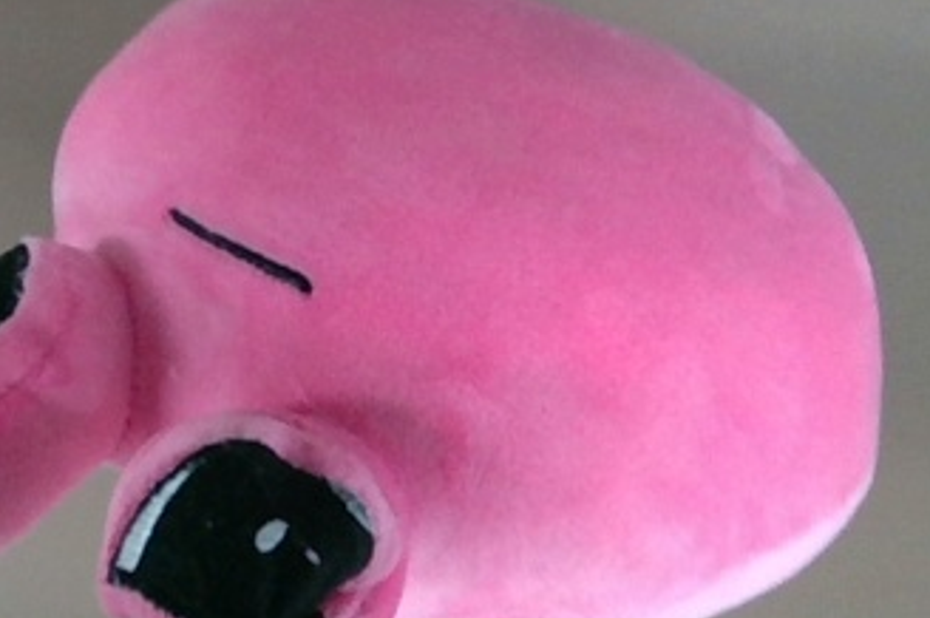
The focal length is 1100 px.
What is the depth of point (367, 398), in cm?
16.7
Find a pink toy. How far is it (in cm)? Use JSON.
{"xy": [460, 321], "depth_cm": 17.1}
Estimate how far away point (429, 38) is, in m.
0.20
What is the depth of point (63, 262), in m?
0.18
